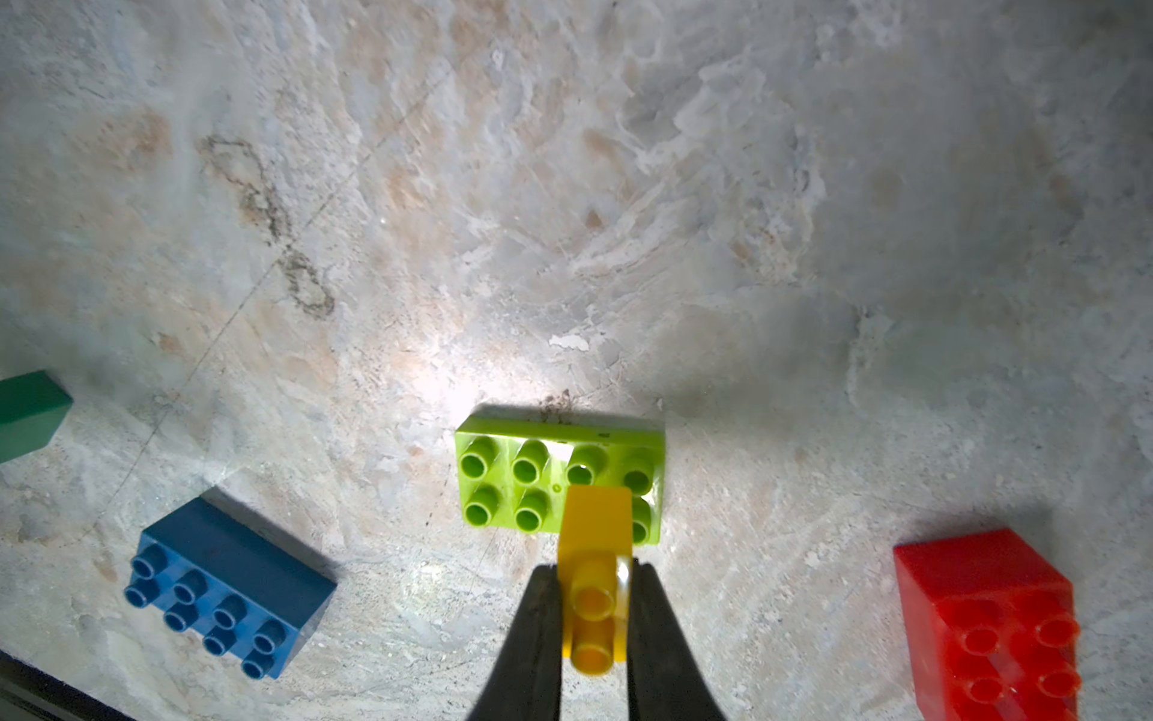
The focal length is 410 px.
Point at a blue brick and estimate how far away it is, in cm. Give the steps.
Location: (226, 587)
Opposite edges: (141, 536), (307, 639)
Size in pixels = √((307 - 141)² + (639 - 536)²) = 195 px
Physical size ≈ 6.5 cm
Distance from the camera = focal length × physical size / size in pixels = 410 × 6.5 / 195 = 13.7 cm
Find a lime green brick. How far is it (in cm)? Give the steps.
Location: (522, 461)
Opposite edges: (457, 472), (662, 489)
Size in pixels = √((662 - 457)² + (489 - 472)²) = 206 px
Physical size ≈ 6.0 cm
Distance from the camera = focal length × physical size / size in pixels = 410 × 6.0 / 206 = 11.9 cm
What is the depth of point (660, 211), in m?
0.105
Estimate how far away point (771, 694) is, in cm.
14.7
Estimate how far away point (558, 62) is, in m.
0.098
